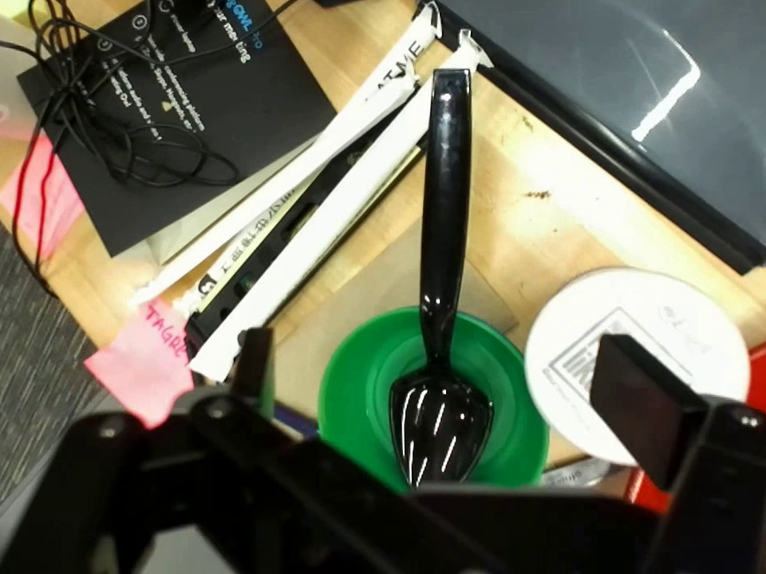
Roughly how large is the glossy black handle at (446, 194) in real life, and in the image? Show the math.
Real size ~ 14.5 cm
Endpoints: (436, 365), (454, 69)
Apparent size = sqrt((454 - 436)**2 + (365 - 69)**2) = 297 px
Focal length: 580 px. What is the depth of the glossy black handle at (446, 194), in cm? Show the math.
Depth = focal length * real size / apparent size = 580 * 14.5 / 297 = 28.3 cm
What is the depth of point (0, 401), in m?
1.872
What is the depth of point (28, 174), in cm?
46.5
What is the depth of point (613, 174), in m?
0.312
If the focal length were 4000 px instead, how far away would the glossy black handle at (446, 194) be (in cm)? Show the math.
Depth = focal length * real size / apparent size = 4000 * 14.5 / 297 = 195.3 cm
